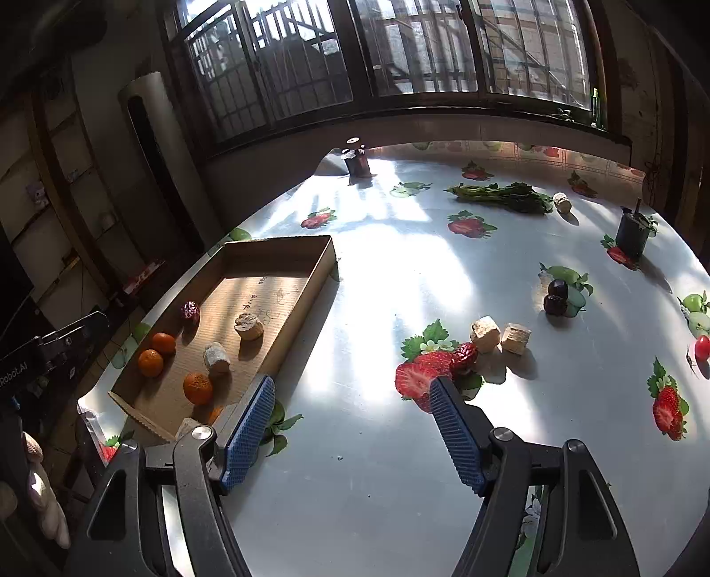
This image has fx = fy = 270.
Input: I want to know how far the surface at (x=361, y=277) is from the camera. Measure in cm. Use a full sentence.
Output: Looking through the camera, the surface at (x=361, y=277) is about 32.8 centimetres away.
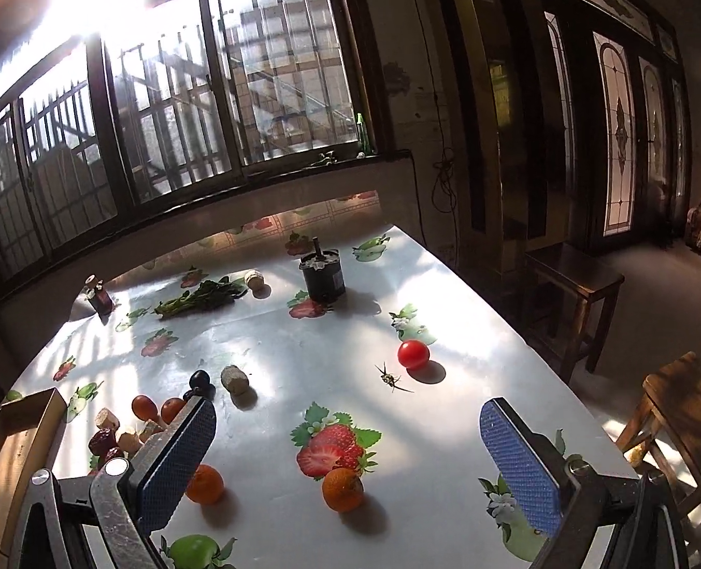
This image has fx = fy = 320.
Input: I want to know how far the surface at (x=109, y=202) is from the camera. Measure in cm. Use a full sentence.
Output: Looking through the camera, the surface at (x=109, y=202) is about 130.0 centimetres away.
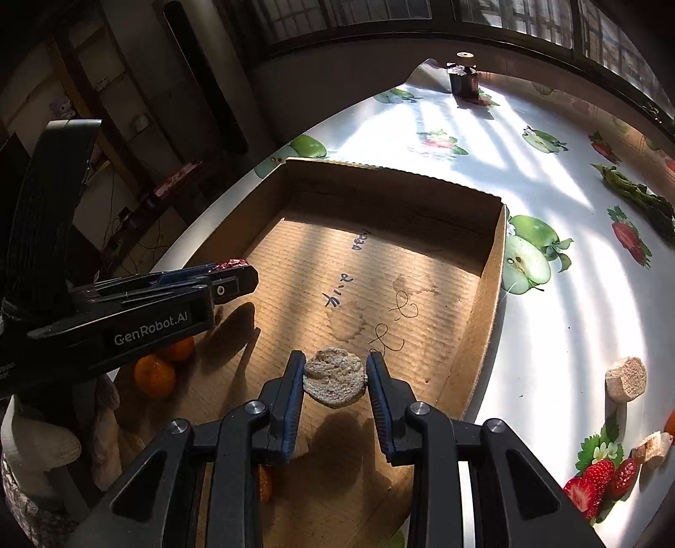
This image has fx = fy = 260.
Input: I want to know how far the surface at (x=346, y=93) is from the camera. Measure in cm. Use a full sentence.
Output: Looking through the camera, the surface at (x=346, y=93) is about 116.0 centimetres away.
